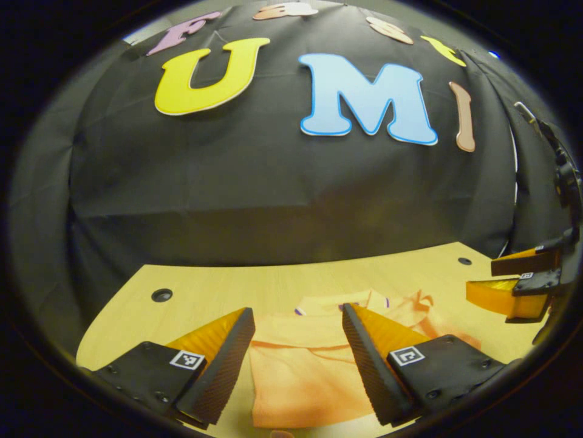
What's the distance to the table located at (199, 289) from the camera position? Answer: about 38.8 centimetres
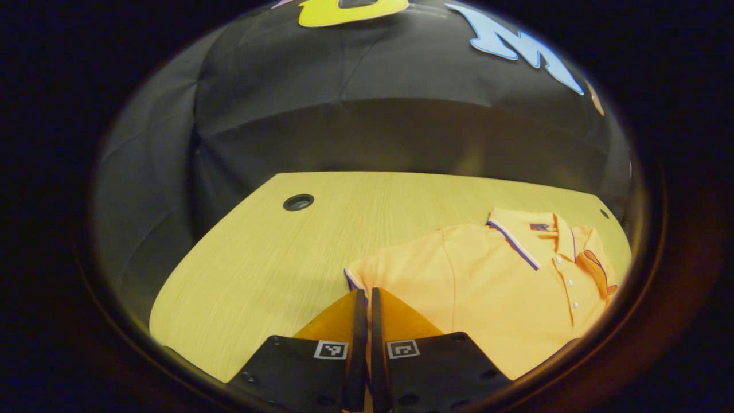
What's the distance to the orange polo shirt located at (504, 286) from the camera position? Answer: about 13.7 centimetres
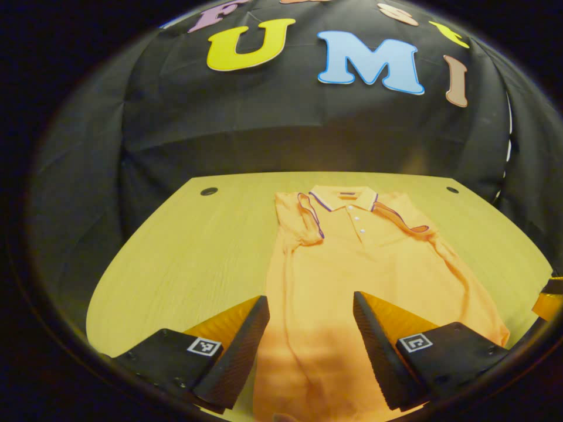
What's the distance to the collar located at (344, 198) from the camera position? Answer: about 44.5 centimetres
